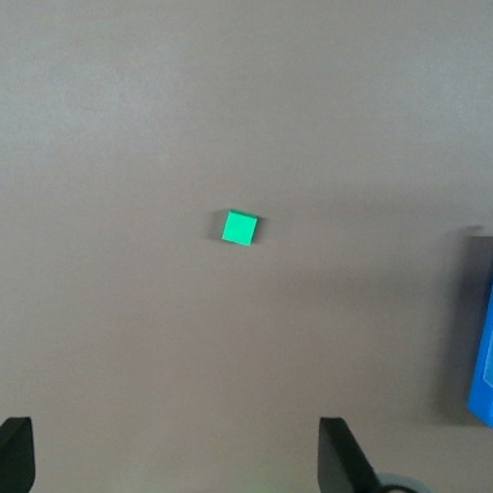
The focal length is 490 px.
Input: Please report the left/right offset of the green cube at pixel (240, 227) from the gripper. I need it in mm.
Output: right 49 mm
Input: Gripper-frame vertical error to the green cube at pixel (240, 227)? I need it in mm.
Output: up 73 mm
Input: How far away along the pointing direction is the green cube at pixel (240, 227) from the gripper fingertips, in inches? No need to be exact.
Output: 17 in
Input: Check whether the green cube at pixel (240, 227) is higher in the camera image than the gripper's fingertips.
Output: yes
